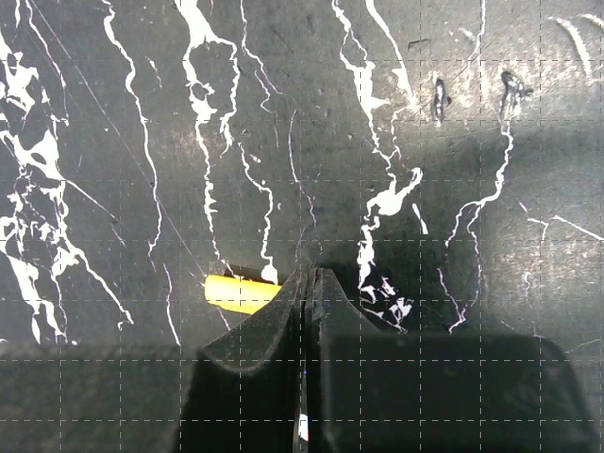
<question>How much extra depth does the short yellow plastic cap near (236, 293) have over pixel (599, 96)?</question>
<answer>approx. 5.0 cm</answer>
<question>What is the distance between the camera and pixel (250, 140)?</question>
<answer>approx. 15.7 cm</answer>
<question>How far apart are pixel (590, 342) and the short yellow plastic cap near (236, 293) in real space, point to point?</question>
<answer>approx. 12.6 cm</answer>
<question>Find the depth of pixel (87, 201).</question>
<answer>approx. 19.4 cm</answer>
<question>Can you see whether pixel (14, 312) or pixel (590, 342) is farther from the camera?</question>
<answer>pixel (14, 312)</answer>
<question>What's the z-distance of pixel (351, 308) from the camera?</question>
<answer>approx. 10.3 cm</answer>
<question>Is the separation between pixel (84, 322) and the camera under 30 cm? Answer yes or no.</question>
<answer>yes</answer>
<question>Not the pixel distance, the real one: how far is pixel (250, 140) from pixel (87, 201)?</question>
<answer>approx. 8.9 cm</answer>
